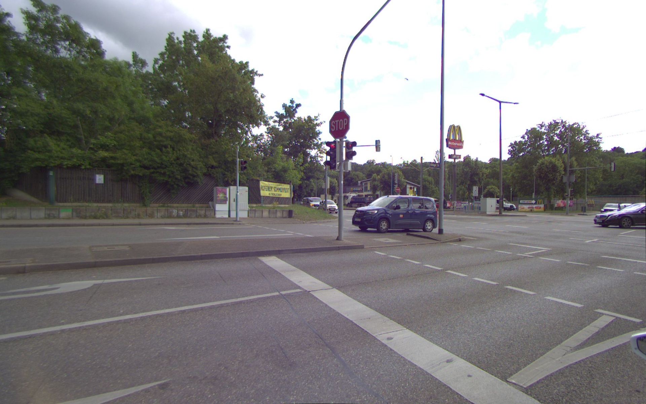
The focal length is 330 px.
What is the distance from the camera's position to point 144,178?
17.9 metres

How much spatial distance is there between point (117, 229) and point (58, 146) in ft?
24.3

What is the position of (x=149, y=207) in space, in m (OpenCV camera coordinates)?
(-9.05, 0.17, 17.03)

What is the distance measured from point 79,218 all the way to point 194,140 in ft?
27.8

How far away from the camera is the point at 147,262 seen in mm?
6955

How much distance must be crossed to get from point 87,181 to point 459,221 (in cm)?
2165

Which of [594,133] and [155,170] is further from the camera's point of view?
[594,133]

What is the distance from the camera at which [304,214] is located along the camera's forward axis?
21799 millimetres

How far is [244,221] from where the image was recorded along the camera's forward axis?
58.9 feet

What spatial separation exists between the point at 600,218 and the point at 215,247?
23.7 m

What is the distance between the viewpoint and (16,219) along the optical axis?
44.8 feet

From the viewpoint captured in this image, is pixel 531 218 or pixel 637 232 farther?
pixel 531 218

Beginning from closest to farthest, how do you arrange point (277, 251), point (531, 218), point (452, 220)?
point (277, 251), point (452, 220), point (531, 218)

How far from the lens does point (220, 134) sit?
2242cm

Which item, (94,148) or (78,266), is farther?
(94,148)

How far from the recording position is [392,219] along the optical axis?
15607 mm

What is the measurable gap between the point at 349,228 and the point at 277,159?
1274 centimetres

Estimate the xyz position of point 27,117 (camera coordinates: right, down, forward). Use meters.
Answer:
(-13.87, -3.89, 15.41)

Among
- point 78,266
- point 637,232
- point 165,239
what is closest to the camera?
point 78,266

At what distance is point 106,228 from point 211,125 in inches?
434

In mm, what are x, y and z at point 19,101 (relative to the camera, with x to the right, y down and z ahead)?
(-14226, -4584, 15410)

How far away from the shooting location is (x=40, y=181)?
16.0 metres

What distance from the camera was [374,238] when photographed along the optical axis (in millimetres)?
12116
